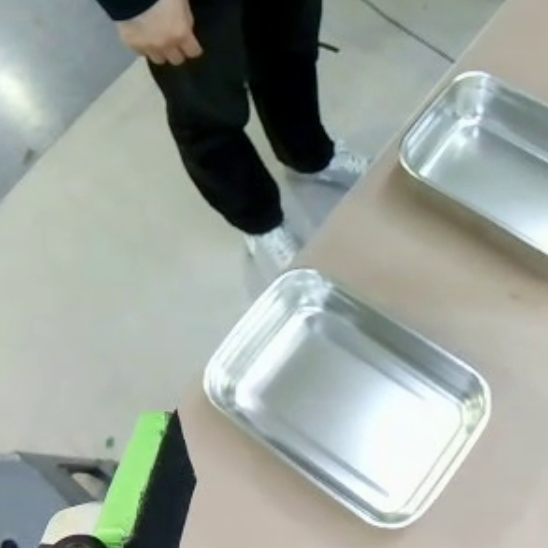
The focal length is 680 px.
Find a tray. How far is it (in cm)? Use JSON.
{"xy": [348, 393], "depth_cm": 51.2}
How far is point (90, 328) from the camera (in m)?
1.546
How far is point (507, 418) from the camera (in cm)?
49.5
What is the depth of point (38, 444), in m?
1.427
